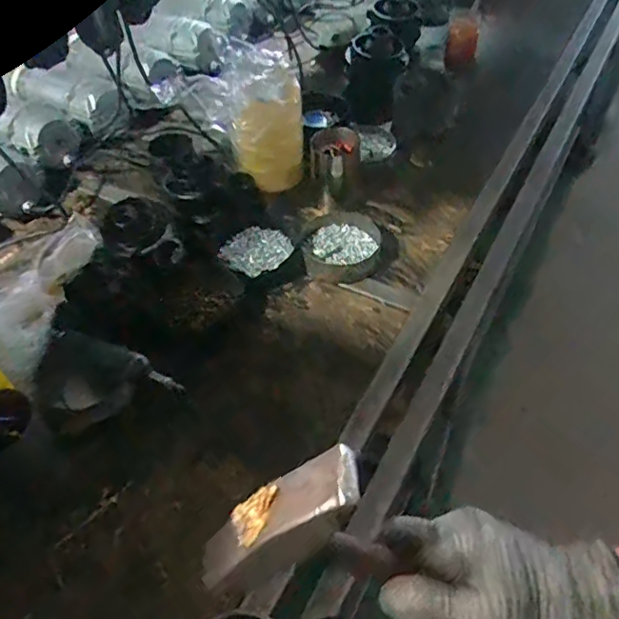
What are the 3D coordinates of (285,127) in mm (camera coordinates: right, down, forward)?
(-46, -344, 1079)

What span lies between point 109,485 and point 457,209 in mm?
780

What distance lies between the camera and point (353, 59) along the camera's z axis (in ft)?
4.553

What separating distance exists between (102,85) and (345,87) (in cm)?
59.0

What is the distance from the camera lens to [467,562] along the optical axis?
0.342 metres

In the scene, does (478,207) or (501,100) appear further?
(501,100)

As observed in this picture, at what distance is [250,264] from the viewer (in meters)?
0.989

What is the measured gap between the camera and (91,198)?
117.2 centimetres

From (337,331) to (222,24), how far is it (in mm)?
1030

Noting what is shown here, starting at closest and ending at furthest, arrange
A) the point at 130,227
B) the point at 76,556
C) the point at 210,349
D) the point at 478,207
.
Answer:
the point at 76,556 < the point at 210,349 < the point at 130,227 < the point at 478,207

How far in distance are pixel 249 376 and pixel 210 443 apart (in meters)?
0.115

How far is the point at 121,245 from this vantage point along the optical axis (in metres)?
0.955

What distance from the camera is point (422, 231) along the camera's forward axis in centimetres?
107.1

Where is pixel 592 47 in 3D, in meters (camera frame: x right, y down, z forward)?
(0.792, -0.733, 1.597)

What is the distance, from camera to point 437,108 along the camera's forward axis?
4.363 feet

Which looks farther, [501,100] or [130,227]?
[501,100]

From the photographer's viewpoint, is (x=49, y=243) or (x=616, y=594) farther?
(x=49, y=243)

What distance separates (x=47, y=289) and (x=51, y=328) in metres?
0.063

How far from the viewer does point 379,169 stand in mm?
1100

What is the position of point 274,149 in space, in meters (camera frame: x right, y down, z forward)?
(-0.066, -0.305, 1.086)

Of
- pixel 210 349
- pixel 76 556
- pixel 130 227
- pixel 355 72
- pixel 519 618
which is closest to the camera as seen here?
pixel 519 618

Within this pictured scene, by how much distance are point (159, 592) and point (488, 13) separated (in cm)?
247.7

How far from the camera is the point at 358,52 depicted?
1.339 m
